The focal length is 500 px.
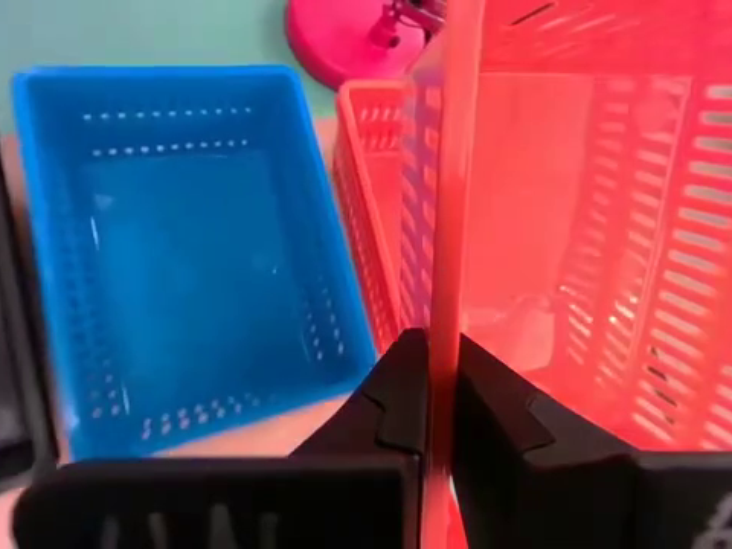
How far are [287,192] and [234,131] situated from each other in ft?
0.143

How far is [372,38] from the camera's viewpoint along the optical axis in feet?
1.601

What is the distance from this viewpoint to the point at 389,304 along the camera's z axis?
235mm

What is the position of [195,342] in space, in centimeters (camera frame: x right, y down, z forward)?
(-8.5, 3.4, 25.4)

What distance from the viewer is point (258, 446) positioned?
24.7 centimetres

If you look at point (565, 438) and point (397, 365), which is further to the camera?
point (397, 365)

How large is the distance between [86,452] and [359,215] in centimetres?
15.3

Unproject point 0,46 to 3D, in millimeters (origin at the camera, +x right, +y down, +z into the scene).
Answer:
(-291, -182, 411)

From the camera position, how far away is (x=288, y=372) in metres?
0.260

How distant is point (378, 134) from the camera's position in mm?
280

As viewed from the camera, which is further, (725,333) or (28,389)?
(28,389)

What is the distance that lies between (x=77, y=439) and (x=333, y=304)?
0.373 ft

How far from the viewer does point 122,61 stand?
441 mm

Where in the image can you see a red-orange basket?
(642,199)

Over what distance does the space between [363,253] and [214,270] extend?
0.079 meters

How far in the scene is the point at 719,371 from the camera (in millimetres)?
181

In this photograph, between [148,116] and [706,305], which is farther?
[148,116]

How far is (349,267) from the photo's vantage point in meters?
0.233
